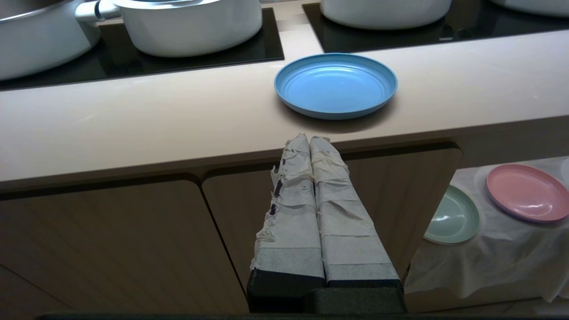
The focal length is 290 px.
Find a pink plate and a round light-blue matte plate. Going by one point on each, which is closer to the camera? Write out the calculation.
Pink plate: pixel (526, 191), depth ≈ 80.4 cm
Round light-blue matte plate: pixel (332, 86), depth ≈ 50.1 cm
Comparison: 50.1 < 80.4
Closer: round light-blue matte plate
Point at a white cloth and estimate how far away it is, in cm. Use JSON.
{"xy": [516, 251], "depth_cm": 75.4}
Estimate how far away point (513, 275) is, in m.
0.814
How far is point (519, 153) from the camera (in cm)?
46.5
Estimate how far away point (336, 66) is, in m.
0.539
